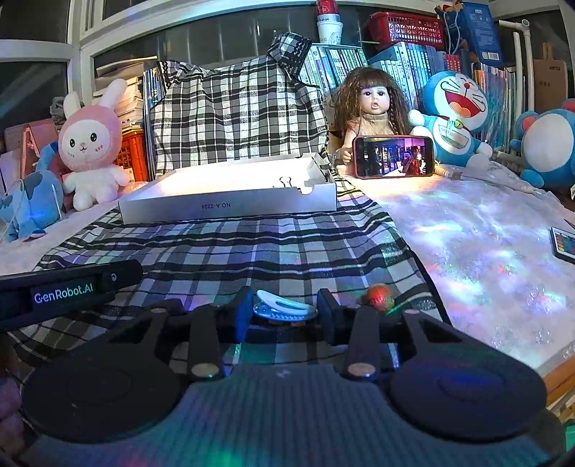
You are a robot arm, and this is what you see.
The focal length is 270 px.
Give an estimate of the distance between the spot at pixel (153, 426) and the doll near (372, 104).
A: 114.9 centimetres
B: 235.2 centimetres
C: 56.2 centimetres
C: 56.2 centimetres
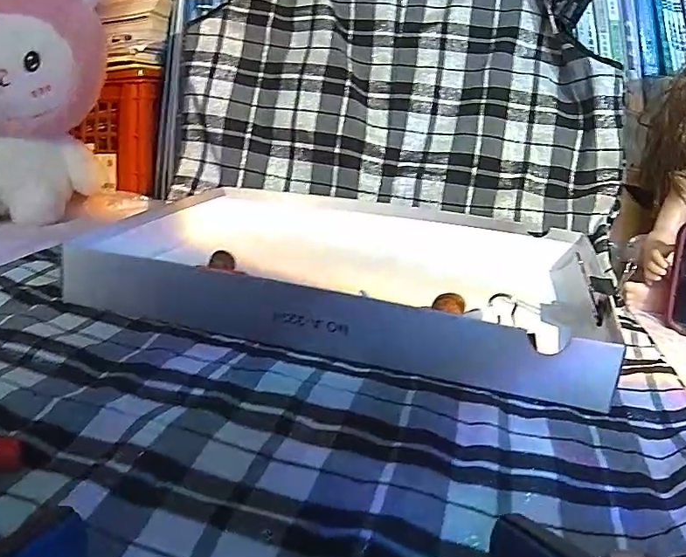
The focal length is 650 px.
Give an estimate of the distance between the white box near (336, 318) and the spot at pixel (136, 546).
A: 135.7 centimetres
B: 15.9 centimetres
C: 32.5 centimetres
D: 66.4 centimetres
B: 15.9 centimetres
